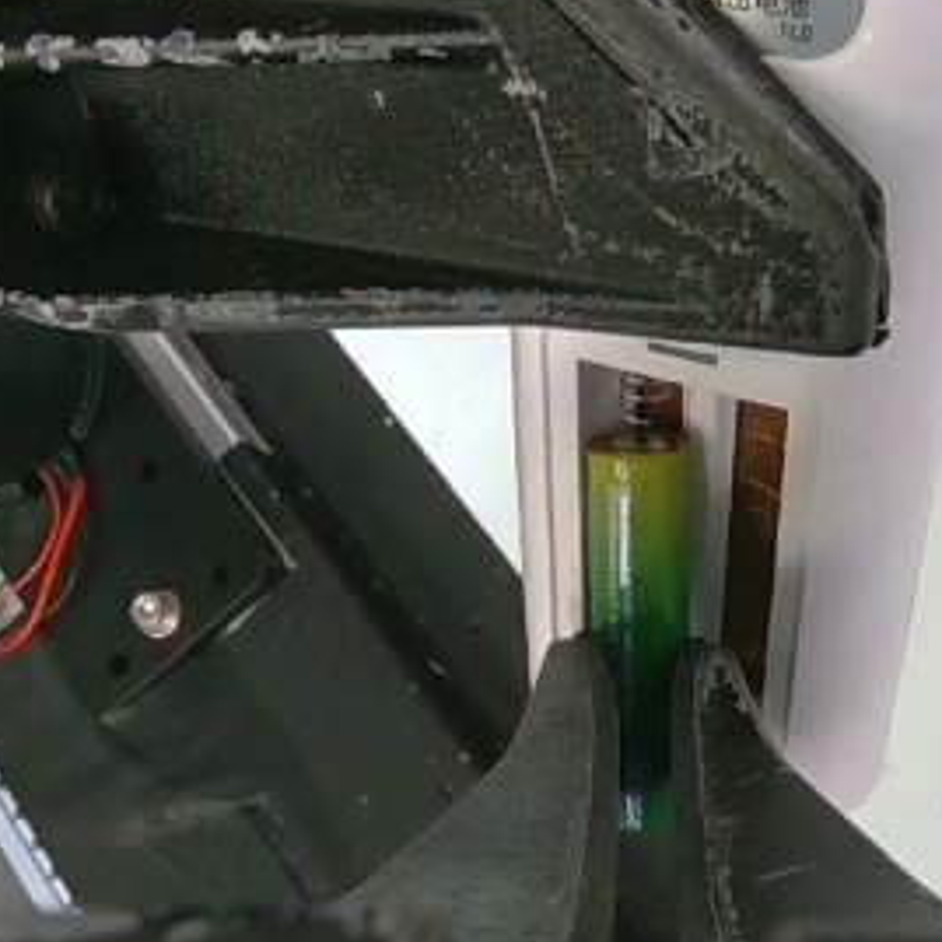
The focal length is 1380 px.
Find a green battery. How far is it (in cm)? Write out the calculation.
Pixel: (635, 467)
Edge pixels: (590, 628), (688, 628)
Size in the image = 688 - 590 = 98 px
Physical size ≈ 1.0 cm
Distance from the camera = focal length · physical size / size in the image = 1380 · 1.0 / 98 = 14.1 cm
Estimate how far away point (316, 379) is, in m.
0.411
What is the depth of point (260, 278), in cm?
12.7
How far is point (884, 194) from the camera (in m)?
0.113
